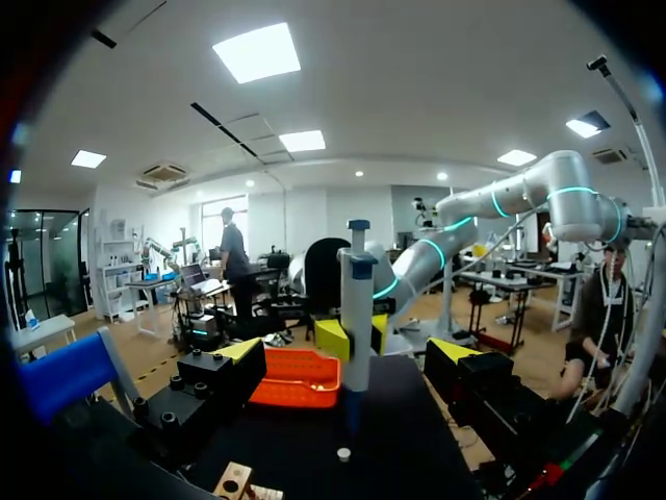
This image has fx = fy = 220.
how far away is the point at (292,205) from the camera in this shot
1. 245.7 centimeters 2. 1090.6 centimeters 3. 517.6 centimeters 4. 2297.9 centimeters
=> 3
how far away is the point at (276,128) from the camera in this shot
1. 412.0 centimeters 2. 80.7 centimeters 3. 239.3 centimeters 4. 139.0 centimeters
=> 3
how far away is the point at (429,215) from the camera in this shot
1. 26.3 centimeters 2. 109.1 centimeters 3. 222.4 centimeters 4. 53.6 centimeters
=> 3
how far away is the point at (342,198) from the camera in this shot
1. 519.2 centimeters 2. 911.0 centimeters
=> 1
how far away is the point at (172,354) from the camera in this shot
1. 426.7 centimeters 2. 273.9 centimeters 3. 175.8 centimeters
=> 3
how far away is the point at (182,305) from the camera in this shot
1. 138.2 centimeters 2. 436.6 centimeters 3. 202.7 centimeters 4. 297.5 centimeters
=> 4
